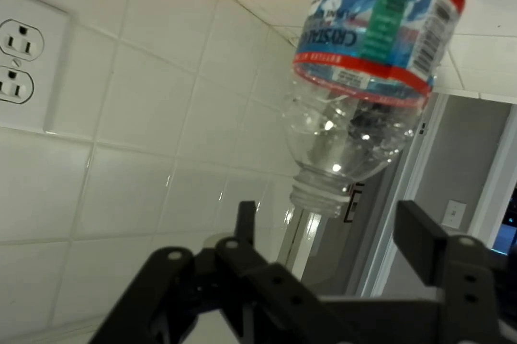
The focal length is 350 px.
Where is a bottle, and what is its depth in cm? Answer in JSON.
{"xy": [374, 41], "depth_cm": 13.0}
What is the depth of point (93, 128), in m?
0.37
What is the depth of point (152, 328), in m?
0.08
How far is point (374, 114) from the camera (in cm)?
14.0
